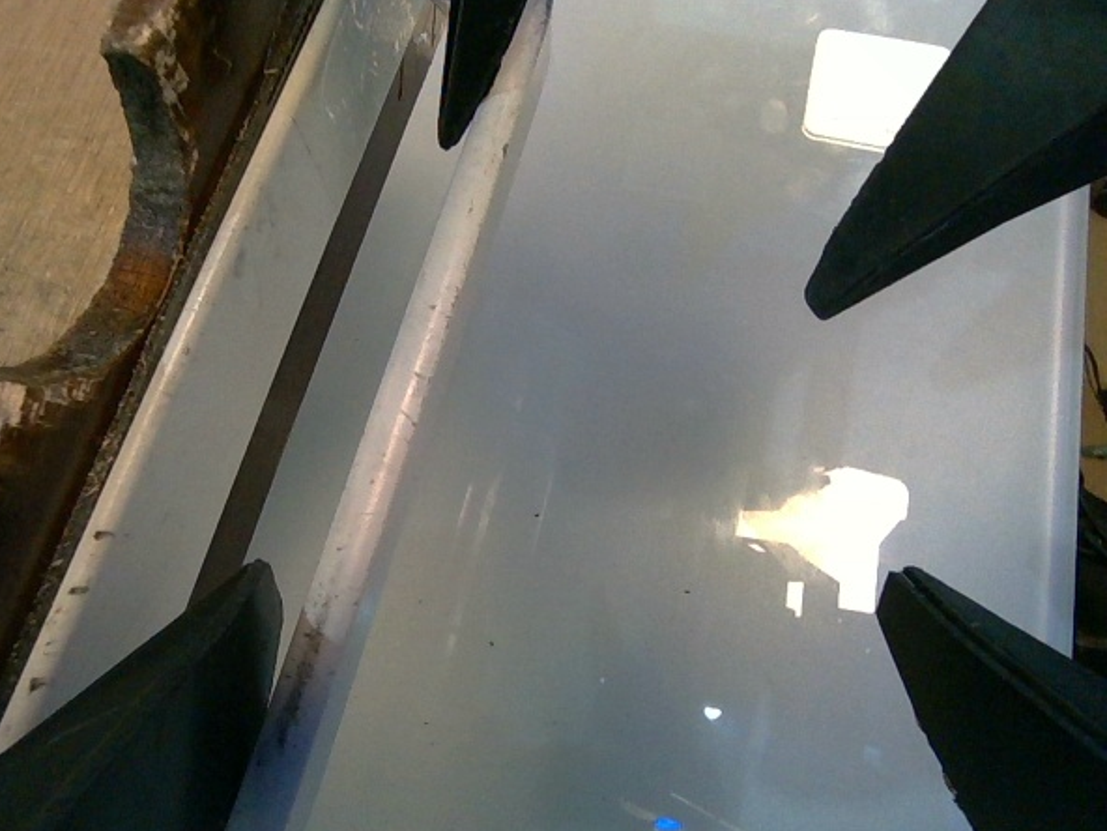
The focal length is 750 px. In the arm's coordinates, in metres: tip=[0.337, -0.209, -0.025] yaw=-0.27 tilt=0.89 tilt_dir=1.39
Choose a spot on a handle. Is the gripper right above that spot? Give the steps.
Handle: pixel (417, 356)
Going straight down, the gripper lands at: (575, 665)
Offset right in the picture ≈ -0.023 m
Offset up in the picture ≈ 0.028 m
Picture right, in the arm's axes = (cos(yaw), sin(yaw)) = (cos(-0.27), sin(-0.27)) = (0.964, -0.267)
Picture up, in the arm's axes = (-sin(yaw), cos(yaw)) = (0.267, 0.964)
Move = offset right * picture right + offset up * picture up = -0.023 * (0.964, -0.267) + 0.028 * (0.267, 0.964) = (-0.015, 0.033) m
Target = tip + move = (0.337, -0.209) + (-0.015, 0.033) = (0.322, -0.176) m
Distance to move = sqrt((-0.015)^2 + 0.033^2) = 0.036 m
Lined up (within 0.02 m)? 0.036 >= 0.02, so no
